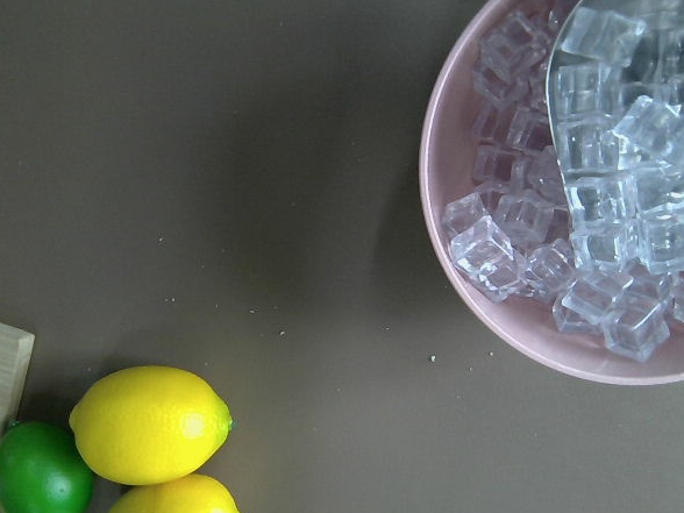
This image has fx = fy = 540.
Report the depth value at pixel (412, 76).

13.0 in.

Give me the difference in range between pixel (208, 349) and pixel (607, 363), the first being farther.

3.4 in.

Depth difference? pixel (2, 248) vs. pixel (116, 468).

2.1 in.

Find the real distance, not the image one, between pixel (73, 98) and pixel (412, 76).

8.4 in.

